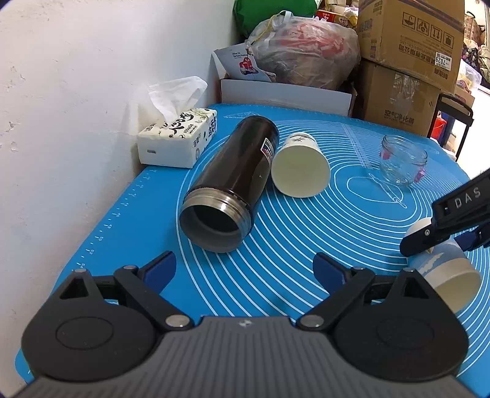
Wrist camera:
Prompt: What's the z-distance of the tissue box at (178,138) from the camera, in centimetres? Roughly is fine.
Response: In camera coordinates, the tissue box at (178,138) has a depth of 29 centimetres.

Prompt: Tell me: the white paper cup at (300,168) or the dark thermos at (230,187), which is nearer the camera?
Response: In the depth comparison of the white paper cup at (300,168) and the dark thermos at (230,187), the closer one is the dark thermos.

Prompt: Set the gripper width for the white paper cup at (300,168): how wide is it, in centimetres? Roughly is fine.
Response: To grasp the white paper cup at (300,168), the gripper must open about 7 centimetres.

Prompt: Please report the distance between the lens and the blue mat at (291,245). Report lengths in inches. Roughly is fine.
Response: The depth of the blue mat at (291,245) is 9 inches.

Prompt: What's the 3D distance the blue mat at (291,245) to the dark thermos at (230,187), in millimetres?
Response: The distance of the blue mat at (291,245) from the dark thermos at (230,187) is about 85 millimetres.

